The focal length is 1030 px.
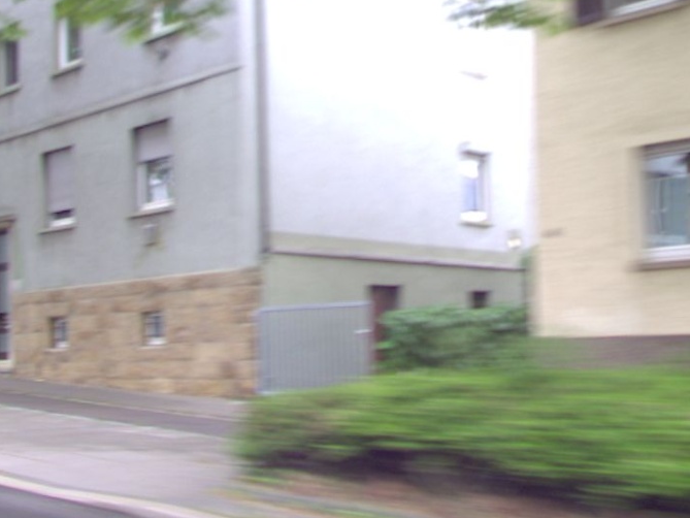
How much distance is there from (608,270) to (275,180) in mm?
7100

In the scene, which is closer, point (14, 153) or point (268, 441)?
point (268, 441)

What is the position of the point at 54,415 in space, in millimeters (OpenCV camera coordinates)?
(-4164, 2194, 15085)

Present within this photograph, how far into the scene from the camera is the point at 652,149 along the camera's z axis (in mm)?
12078

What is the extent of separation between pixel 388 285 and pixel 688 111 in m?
8.67

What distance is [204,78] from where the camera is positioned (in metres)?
18.0

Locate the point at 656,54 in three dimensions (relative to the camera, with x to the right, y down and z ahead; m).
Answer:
(3.70, -2.36, 12.03)

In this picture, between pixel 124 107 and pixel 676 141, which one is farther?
pixel 124 107

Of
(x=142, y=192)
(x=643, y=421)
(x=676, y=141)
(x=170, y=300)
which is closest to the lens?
(x=643, y=421)

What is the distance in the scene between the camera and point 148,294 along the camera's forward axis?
19.1 m

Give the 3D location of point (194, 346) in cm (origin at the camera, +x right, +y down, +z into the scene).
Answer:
(-260, 147, 1801)

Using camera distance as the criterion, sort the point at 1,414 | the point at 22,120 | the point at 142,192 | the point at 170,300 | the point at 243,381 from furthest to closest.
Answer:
the point at 22,120 > the point at 142,192 > the point at 170,300 > the point at 243,381 > the point at 1,414

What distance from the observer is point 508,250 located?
73.4ft

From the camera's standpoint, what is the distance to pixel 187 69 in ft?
60.7

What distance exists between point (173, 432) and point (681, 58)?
7.40 m

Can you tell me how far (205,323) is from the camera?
58.4ft

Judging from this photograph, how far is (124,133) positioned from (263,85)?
3.66 m

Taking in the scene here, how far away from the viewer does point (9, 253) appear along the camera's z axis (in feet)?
74.5

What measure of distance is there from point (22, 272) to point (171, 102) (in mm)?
6010

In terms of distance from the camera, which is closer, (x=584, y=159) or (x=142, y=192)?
(x=584, y=159)

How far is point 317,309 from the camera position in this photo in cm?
1594

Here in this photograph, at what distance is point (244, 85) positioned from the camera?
57.2 ft

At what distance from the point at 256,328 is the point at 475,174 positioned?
275 inches
